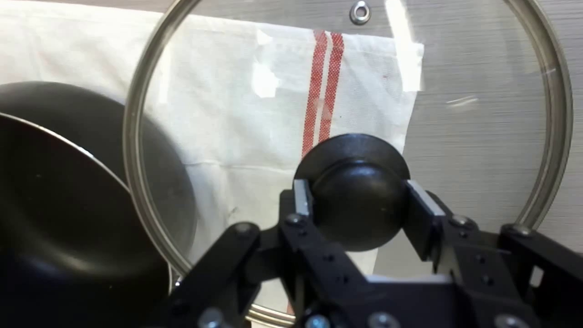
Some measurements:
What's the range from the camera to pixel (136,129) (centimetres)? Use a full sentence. As far as I can tell, pixel (136,129) is 19.3 centimetres from the camera.
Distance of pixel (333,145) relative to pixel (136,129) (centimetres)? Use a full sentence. The actual distance between pixel (136,129) and pixel (333,145) is close to 11.4 centimetres.
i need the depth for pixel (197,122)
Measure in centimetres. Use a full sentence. From the viewpoint of this photo, pixel (197,122) is 31.5 centimetres away.
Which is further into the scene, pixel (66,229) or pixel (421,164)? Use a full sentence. Of pixel (66,229) and pixel (421,164), the more distant from the viewpoint is pixel (66,229).
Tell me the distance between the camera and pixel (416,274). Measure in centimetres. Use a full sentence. In camera coordinates, pixel (416,274) has a depth of 37.9 centimetres.
